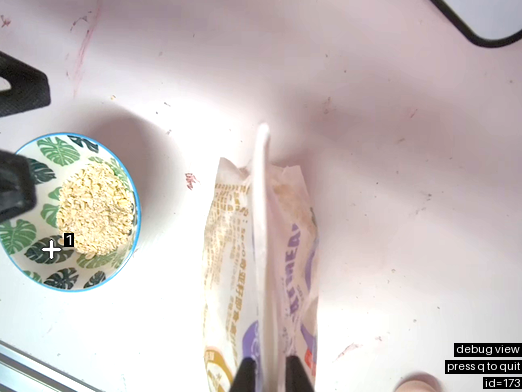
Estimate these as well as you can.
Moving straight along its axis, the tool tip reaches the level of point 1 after 147 millimetres.
